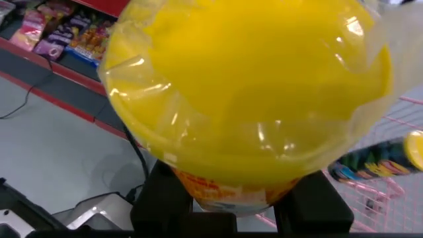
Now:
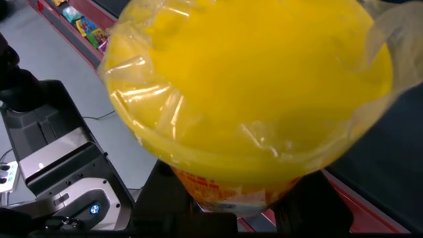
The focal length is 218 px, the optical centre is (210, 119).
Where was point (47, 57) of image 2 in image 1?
out of view
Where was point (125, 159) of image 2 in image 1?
[51, 150]
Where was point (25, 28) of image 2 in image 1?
out of view
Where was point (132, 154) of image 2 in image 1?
[59, 143]
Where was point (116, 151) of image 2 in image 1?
[38, 145]
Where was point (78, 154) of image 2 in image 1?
out of view
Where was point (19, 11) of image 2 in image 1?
out of view
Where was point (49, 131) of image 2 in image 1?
out of view
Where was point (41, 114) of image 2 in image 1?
out of view
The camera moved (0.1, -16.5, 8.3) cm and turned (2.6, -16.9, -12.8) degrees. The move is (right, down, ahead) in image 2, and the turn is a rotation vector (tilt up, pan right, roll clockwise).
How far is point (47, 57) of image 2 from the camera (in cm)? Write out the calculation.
Match in image 1: out of view, so can't triangulate
Depth by eye ≈ 180.6 cm
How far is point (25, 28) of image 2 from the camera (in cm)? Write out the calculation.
Match in image 1: out of view, so can't triangulate
Depth by eye ≈ 205.3 cm
